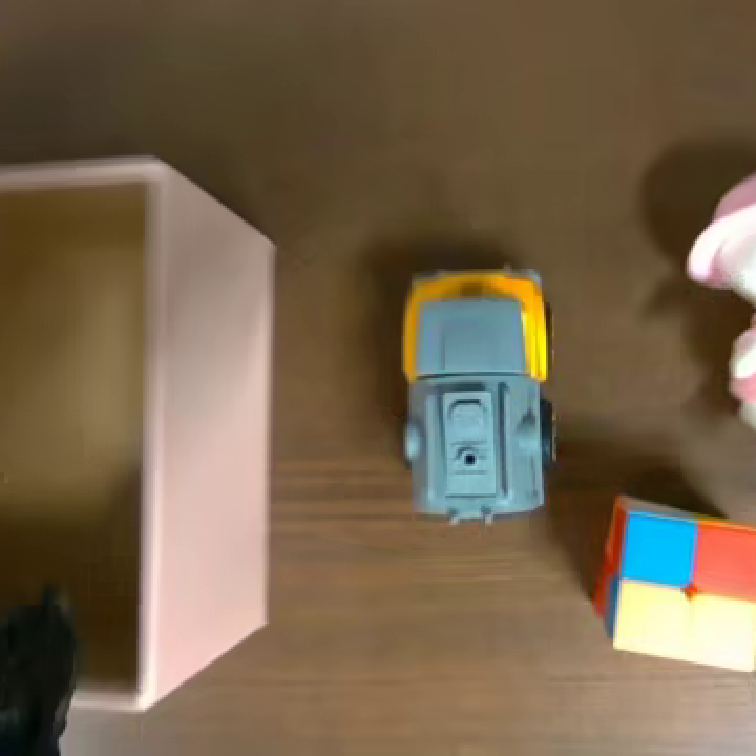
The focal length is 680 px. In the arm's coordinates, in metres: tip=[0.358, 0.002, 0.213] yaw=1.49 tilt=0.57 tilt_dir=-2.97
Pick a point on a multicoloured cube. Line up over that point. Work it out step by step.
Multicoloured cube: pixel (679, 597)
Where the gripper would land: (477, 520)
Error right in the image ≈ 0.072 m
Error up in the image ≈ -0.027 m
Image right, in the arm's axes = (cos(yaw), sin(yaw)) = (cos(1.49), sin(1.49)) = (0.081, 0.997)
Image up, in the arm's axes = (-sin(yaw), cos(yaw)) = (-0.997, 0.081)
Move = error right * image right + error up * image up = 0.072 * (0.081, 0.997) + (-0.027) * (-0.997, 0.081) = (0.033, 0.070) m
Goal = tip + move = (0.358, 0.002) + (0.033, 0.070) = (0.391, 0.072) m
Length of the move = sqrt(0.033^2 + 0.070^2) = 0.077 m
Lined up before the move (within 0.02 m)? 0.077 >= 0.02, so no
